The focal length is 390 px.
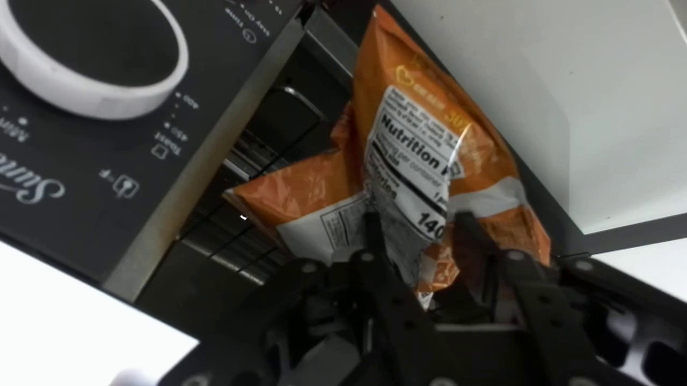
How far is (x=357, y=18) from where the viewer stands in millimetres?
214

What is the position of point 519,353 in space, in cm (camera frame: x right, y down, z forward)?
(3.9, 3.5, 8.8)

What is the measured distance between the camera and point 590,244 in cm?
30.0

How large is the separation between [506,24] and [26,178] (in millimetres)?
205

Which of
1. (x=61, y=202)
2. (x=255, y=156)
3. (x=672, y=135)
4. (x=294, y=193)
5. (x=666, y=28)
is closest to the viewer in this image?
(x=61, y=202)

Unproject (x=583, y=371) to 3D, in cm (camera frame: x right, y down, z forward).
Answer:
(4.3, 3.2, 7.2)

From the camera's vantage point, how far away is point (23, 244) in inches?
3.41

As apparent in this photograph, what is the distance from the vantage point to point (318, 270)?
0.12 metres

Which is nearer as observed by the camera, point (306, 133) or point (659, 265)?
point (306, 133)

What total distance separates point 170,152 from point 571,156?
9.19 inches

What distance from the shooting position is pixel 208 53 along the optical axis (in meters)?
0.14

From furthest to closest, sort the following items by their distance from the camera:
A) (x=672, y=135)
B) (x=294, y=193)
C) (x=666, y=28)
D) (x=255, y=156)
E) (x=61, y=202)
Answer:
(x=255, y=156) → (x=672, y=135) → (x=666, y=28) → (x=294, y=193) → (x=61, y=202)

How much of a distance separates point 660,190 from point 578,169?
5.0cm

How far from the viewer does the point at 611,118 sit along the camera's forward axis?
0.22 meters

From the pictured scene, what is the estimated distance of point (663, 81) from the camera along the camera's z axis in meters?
0.20

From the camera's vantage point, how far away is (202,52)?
14.0 centimetres

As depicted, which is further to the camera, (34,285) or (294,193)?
(294,193)

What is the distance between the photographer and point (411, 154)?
148 millimetres

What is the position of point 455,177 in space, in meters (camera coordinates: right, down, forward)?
(0.045, -0.007, 0.161)

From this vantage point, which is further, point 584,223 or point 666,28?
point 584,223

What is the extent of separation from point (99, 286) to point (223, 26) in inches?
4.10

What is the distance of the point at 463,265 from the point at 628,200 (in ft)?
0.56

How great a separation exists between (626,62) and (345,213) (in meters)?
0.16
